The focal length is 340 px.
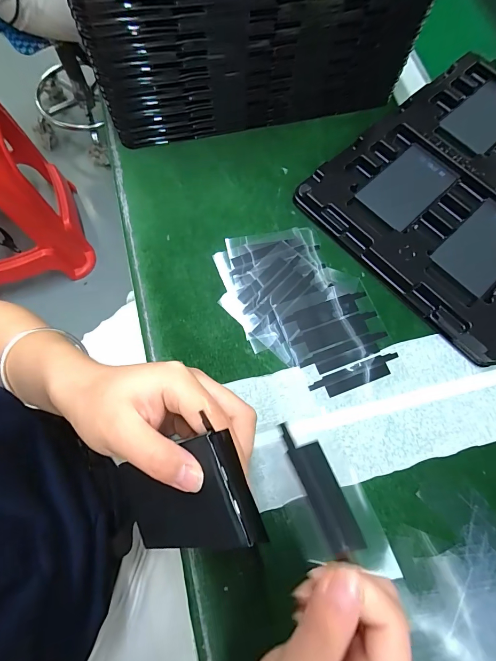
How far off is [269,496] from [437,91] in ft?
1.349

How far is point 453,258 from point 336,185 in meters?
0.118

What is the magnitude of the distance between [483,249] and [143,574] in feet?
1.651

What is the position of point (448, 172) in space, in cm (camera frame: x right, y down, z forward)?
(18.7, -14.8, 31.3)

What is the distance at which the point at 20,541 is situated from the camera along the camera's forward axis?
23.4cm

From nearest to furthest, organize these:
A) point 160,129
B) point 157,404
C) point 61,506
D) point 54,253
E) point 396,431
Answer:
point 157,404 < point 396,431 < point 61,506 < point 160,129 < point 54,253

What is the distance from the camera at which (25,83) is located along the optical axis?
107.3cm

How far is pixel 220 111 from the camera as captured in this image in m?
0.311

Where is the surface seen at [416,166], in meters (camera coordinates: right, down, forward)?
(0.158, -0.154, 0.315)

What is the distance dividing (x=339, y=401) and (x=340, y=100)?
291 mm

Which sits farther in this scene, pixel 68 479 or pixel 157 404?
pixel 68 479

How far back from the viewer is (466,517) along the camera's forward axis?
23.6 centimetres

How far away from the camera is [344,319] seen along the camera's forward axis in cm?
27.9

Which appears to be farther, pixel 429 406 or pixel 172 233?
pixel 172 233

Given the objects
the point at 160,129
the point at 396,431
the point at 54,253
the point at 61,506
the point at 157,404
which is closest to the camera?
the point at 157,404

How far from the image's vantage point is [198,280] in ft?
0.930

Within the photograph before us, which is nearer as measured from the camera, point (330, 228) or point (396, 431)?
point (396, 431)

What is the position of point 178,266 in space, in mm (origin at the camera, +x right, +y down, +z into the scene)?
(-59, -55, 286)

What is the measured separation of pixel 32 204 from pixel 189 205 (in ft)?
2.537

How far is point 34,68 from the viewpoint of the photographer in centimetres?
103.0

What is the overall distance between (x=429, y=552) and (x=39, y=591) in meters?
0.273

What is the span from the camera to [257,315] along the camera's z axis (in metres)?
0.277

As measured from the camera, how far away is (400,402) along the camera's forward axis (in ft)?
0.853
